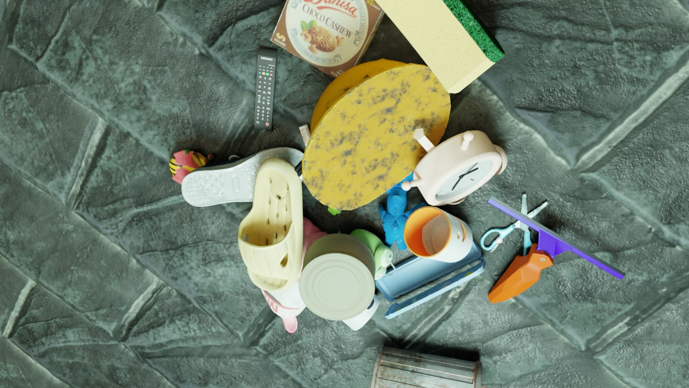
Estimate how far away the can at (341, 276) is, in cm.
82.8
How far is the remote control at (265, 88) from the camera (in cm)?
86.5
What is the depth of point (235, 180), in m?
0.86
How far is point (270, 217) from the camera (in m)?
0.80
